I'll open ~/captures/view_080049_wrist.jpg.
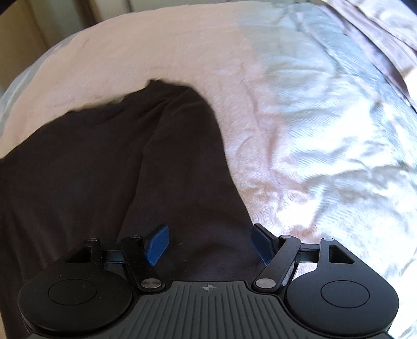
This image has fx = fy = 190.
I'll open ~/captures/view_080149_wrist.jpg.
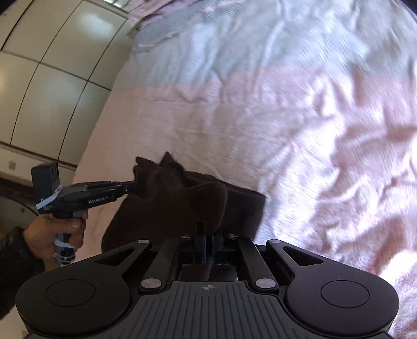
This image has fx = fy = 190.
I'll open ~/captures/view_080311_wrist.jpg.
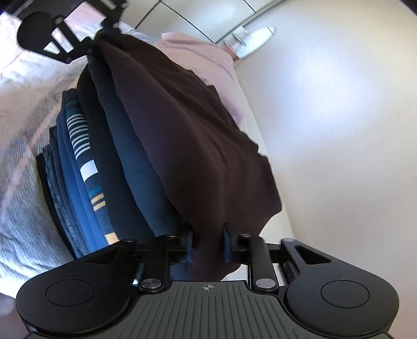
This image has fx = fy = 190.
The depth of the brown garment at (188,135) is 12 centimetres.
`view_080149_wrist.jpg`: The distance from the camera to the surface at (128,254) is 8 centimetres.
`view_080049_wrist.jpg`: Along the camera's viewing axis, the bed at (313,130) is 29 centimetres out.
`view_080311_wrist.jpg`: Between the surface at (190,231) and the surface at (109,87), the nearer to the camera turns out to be the surface at (190,231).
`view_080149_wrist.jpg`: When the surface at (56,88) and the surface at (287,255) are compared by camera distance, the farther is the surface at (56,88).
